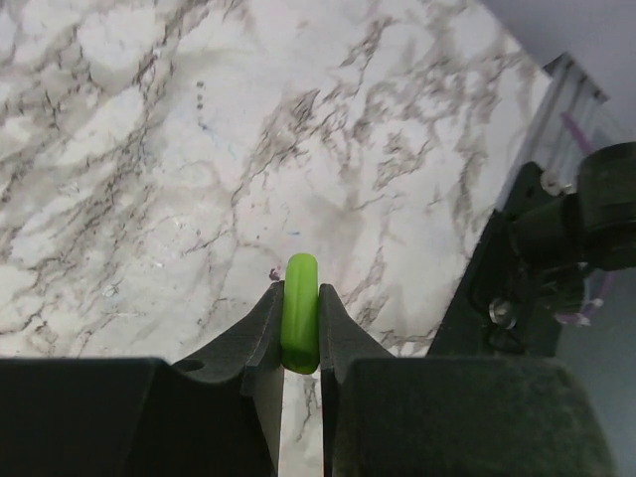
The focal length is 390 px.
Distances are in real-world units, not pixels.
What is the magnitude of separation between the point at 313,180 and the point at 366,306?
0.357 ft

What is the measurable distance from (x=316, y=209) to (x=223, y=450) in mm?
256

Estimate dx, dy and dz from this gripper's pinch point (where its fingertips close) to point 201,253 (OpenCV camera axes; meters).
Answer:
(-0.074, -0.012, 0.113)

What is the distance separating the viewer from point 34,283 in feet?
0.716

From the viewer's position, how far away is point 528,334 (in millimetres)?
367

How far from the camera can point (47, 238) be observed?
0.743 ft

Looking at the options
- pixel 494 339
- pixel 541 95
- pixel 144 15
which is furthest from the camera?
pixel 541 95

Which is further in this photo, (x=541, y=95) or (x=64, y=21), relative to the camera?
(x=541, y=95)

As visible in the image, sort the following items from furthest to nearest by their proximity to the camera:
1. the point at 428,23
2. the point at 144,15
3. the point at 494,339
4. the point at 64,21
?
1. the point at 428,23
2. the point at 494,339
3. the point at 144,15
4. the point at 64,21

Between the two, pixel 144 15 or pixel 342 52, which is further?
pixel 342 52

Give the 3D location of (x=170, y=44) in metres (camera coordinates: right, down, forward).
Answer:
(-0.114, -0.150, 0.291)

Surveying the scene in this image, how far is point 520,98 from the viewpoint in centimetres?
46.8

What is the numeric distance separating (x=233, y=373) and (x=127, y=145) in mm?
241

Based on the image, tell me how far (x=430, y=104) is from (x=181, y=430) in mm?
408

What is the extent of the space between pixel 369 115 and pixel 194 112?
0.157 m

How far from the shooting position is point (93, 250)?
23.5 cm

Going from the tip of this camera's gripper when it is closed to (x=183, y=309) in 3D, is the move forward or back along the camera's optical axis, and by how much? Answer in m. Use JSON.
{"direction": "forward", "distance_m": 0.100}

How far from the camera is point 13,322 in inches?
8.28

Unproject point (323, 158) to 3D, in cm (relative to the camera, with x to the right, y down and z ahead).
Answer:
(0.2, -7.1, 32.4)

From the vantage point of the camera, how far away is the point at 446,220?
1.201 ft

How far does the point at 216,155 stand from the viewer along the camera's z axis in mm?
285

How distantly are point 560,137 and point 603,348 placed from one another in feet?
0.836

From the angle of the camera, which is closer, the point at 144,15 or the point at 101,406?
the point at 101,406

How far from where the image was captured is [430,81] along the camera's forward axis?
406 millimetres

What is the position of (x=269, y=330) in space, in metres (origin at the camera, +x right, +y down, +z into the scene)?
(-0.013, 0.022, 0.099)

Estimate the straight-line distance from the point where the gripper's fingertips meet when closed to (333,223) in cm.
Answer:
16.8

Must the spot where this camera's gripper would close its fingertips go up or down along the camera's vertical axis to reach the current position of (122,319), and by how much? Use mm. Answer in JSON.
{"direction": "down", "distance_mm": 27}
